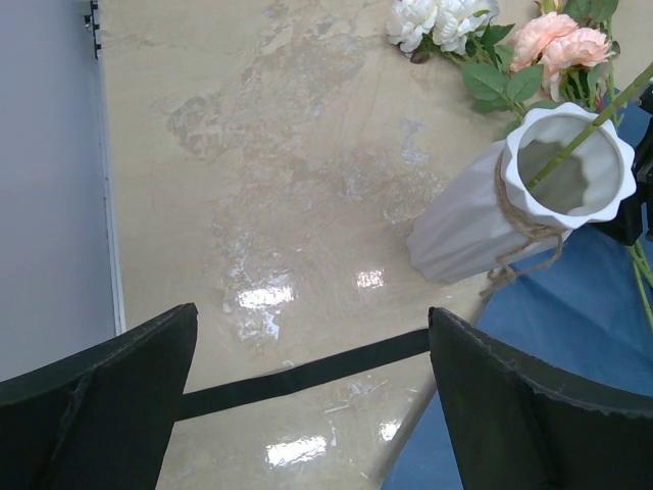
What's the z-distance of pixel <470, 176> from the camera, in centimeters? The depth is 26.1 cm.
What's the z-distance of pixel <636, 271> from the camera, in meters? Maybe 0.439 m.
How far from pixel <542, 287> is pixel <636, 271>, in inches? Looks like 4.3 in.
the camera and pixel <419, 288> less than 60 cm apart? yes
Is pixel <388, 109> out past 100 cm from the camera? no
